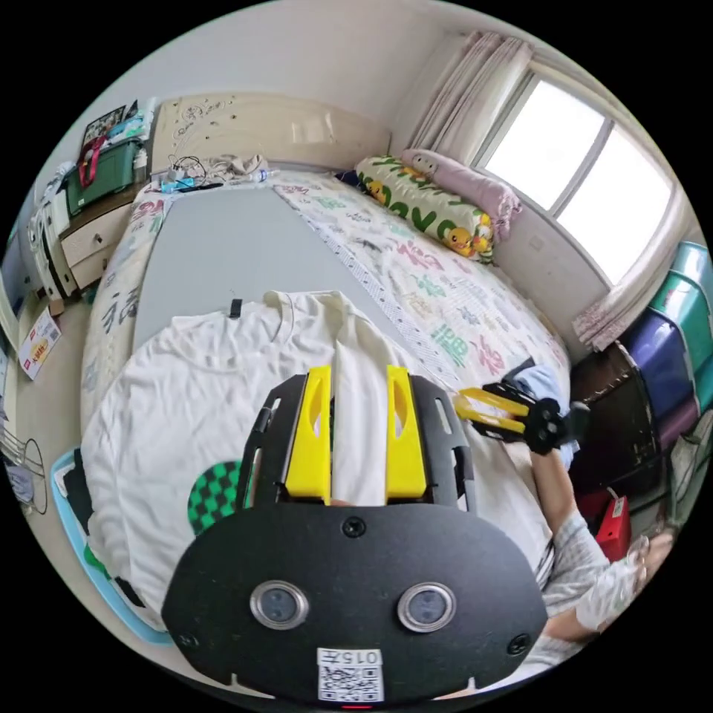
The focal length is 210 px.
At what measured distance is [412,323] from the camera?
0.659m

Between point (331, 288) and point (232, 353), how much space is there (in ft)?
1.160

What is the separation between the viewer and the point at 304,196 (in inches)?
44.34

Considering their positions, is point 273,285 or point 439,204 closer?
point 273,285

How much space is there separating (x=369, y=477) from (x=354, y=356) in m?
0.262

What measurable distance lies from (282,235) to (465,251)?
1.446 m

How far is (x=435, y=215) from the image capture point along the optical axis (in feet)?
4.335

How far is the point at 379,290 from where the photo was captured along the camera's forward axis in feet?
2.294

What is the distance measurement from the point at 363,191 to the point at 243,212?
1.448 m

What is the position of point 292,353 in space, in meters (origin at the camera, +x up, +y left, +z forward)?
(0.019, 0.142, 0.435)

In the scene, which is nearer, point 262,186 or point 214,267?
point 214,267

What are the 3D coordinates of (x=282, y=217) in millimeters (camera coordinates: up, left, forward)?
(691, 364, 813)

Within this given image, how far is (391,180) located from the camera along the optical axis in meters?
1.434

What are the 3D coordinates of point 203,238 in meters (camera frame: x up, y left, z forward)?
(0.466, 0.584, 0.567)

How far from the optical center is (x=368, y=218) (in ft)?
3.834

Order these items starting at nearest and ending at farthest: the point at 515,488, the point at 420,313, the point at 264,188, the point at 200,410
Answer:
the point at 200,410 < the point at 515,488 < the point at 420,313 < the point at 264,188

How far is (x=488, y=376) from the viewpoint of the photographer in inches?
26.22

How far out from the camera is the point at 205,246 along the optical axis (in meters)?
0.546

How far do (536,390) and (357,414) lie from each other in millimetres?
726

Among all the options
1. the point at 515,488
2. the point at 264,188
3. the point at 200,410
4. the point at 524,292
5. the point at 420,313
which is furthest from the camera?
the point at 524,292

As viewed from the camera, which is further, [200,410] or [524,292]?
[524,292]

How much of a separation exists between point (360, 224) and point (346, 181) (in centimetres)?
129.7

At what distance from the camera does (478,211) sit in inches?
48.24
